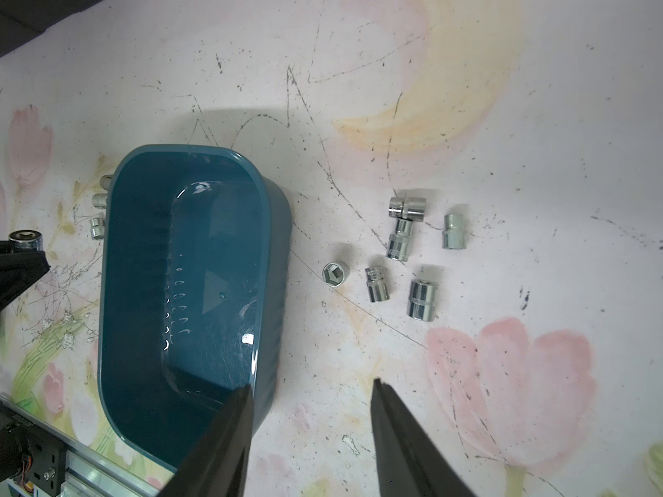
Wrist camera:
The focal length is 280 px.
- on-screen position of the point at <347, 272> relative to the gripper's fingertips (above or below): Above.
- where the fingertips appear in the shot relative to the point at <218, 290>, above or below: Below.
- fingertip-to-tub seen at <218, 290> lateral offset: Left 0.095m.
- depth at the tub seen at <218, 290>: 0.286m.
